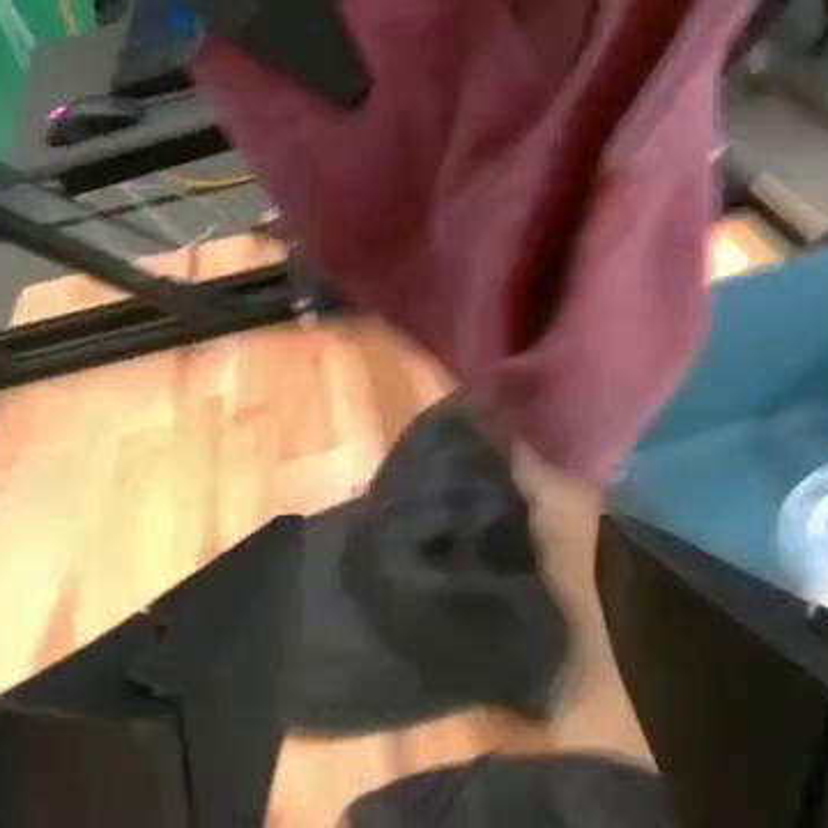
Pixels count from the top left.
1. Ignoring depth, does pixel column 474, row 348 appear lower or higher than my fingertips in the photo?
higher
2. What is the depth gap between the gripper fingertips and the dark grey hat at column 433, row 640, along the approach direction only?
0.228m
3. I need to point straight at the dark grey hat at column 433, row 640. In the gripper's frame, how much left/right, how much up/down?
0.010m to the right and 0.192m down
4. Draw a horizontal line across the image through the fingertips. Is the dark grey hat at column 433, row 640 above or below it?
below
